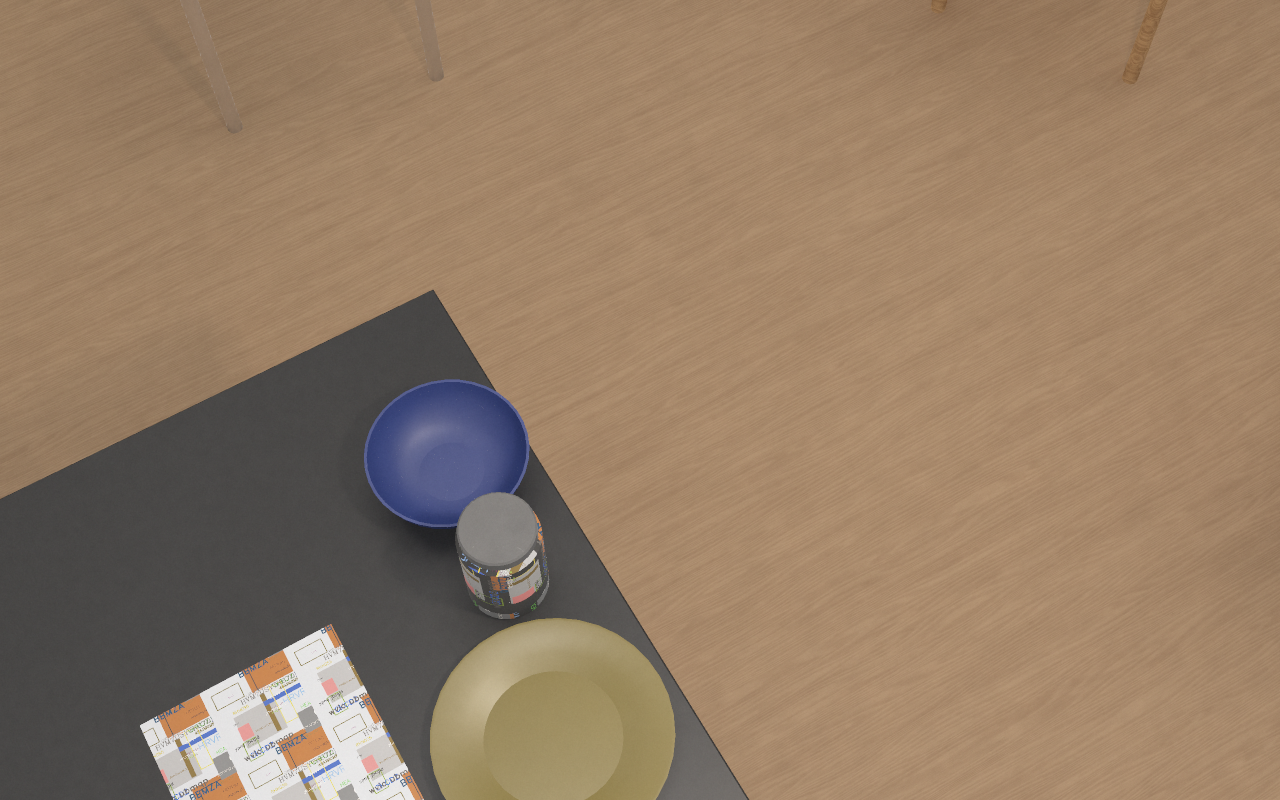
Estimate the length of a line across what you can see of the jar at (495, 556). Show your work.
Actual span ≈ 8.1 cm
Edges: (461, 565), (543, 545)
Span in pixels = √((543 - 461)² + (565 - 545)²) = 84 px
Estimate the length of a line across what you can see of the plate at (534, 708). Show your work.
Actual span ≈ 23.3 cm
Edges: (434, 708), (671, 708)
Span in pixels = 671 - 434 = 237 px
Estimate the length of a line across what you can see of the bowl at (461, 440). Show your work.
Actual span ≈ 17.2 cm
Edges: (374, 493), (515, 409)
Span in pixels = √((515 - 374)² + (493 - 409)²) = 164 px
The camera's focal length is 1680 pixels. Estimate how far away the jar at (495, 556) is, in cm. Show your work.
Depth = focal length · actual span / span in pixels = 1680 · 8.1 / 84 = 162.0 cm
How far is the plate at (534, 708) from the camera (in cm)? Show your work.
Depth = focal length · actual span / span in pixels = 1680 · 23.3 / 237 = 165.2 cm
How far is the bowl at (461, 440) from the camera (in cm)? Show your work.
Depth = focal length · actual span / span in pixels = 1680 · 17.2 / 164 = 176.2 cm
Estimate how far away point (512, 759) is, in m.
1.638
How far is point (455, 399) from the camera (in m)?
1.803
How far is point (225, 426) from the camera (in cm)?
182.4
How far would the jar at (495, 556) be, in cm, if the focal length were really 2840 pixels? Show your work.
Depth = focal length · actual span / span in pixels = 2840 · 8.1 / 84 = 273.9 cm
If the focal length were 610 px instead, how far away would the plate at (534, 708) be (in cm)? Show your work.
Depth = focal length · actual span / span in pixels = 610 · 23.3 / 237 = 60.0 cm
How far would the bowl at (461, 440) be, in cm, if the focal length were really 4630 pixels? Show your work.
Depth = focal length · actual span / span in pixels = 4630 · 17.2 / 164 = 485.6 cm
